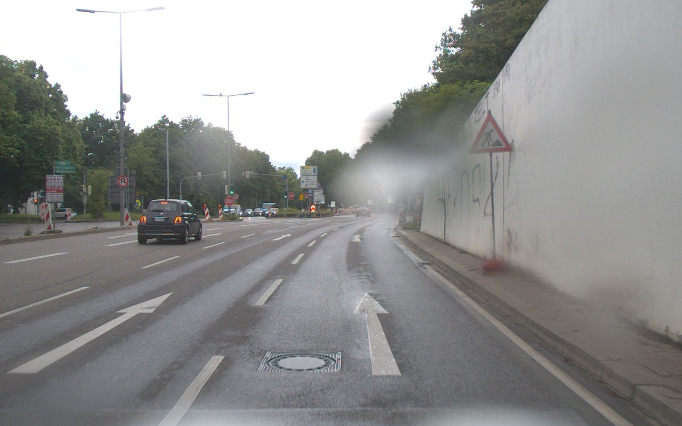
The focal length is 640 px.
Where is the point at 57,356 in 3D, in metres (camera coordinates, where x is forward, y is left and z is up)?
(6.24, 2.75, -1.33)

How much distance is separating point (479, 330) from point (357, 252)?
1120 centimetres

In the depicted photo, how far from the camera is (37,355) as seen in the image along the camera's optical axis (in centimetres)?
638

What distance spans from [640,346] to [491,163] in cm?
865

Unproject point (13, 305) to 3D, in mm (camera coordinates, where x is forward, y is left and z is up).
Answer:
(9247, 4713, -1264)

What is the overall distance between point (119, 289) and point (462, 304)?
226 inches

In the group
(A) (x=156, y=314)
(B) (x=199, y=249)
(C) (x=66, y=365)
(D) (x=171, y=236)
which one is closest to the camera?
(C) (x=66, y=365)

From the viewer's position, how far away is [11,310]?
879 cm

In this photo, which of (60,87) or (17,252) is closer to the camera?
(17,252)

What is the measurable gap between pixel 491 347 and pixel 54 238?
21.0 metres

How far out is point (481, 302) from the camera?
31.6 feet

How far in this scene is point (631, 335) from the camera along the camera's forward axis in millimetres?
6477

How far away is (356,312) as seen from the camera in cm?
869

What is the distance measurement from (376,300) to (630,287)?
375 cm

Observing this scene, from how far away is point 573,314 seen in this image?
7.76 meters

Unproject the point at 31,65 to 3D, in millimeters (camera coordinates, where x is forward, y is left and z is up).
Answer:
(73965, 35947, 16331)

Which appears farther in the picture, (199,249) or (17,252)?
(199,249)

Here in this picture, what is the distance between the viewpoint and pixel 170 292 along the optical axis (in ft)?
34.3

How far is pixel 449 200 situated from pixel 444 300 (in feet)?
34.7

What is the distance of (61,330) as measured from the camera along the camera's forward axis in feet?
24.6

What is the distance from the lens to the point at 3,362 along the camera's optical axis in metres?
6.10

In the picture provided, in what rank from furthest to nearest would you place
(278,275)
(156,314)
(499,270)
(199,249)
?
(199,249), (278,275), (499,270), (156,314)

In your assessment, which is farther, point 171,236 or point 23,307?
point 171,236
